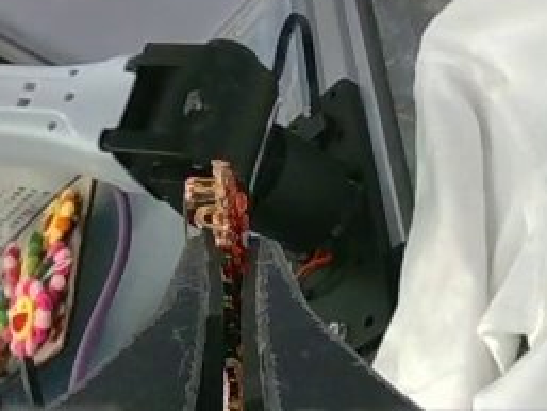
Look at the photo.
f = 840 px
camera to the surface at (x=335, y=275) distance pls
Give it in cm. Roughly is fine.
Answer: 47
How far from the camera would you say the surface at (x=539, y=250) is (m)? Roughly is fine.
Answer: 0.37
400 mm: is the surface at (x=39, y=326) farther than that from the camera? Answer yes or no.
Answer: yes
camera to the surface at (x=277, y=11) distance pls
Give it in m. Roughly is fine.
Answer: 0.70
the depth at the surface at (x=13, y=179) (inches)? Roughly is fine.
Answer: 32
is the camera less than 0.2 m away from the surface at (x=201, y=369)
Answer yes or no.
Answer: yes
